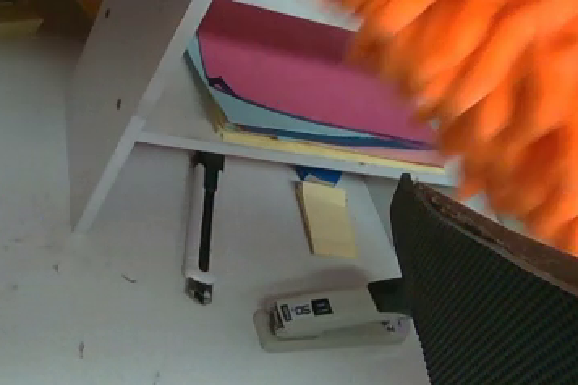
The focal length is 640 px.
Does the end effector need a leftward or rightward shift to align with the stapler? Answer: right
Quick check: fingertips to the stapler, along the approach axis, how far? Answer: approximately 114 mm
